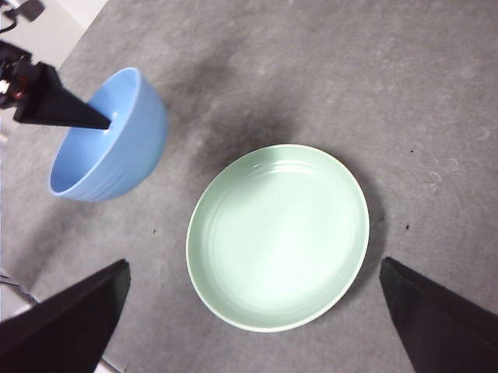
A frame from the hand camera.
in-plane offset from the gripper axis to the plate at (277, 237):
2.3 cm to the right and 11.4 cm down.
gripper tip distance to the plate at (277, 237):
25.2 cm.
